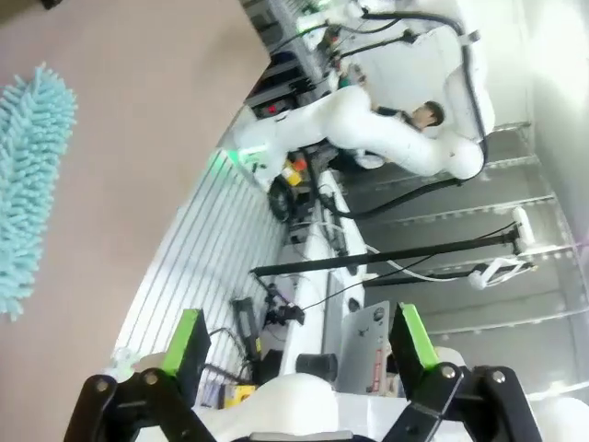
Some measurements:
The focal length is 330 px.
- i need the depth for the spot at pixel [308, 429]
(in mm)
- Approximately 360 mm.
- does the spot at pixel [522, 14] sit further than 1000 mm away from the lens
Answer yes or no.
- Yes.
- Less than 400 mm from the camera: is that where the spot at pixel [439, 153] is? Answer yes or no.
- No.
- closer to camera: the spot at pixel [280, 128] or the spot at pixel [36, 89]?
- The spot at pixel [36, 89].
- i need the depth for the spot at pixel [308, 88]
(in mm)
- Approximately 1931 mm.
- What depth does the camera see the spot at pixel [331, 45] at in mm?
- Approximately 2101 mm.
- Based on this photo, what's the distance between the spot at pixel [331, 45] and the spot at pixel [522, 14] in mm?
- Approximately 2248 mm.
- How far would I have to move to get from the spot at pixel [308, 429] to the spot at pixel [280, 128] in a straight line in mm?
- Approximately 762 mm.
